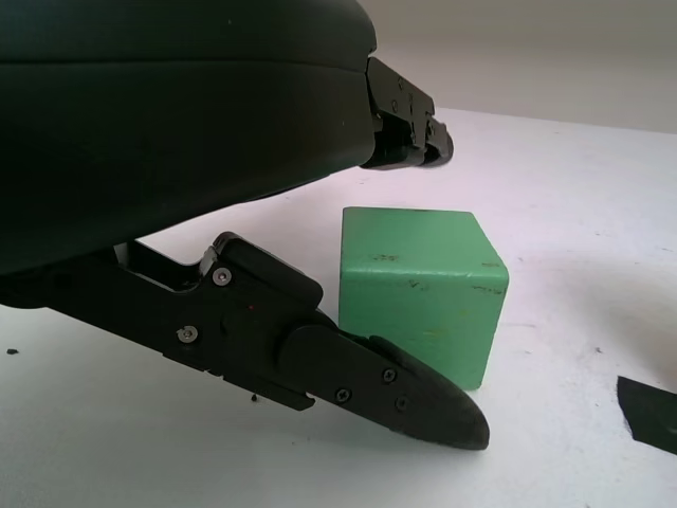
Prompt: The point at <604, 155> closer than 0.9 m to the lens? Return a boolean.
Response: True

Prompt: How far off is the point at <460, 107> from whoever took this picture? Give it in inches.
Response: 21.3 in.

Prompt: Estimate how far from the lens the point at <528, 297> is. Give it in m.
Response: 0.196 m.

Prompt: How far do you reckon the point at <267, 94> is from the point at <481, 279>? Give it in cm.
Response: 8.2 cm.

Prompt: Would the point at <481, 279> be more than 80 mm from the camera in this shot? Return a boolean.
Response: True

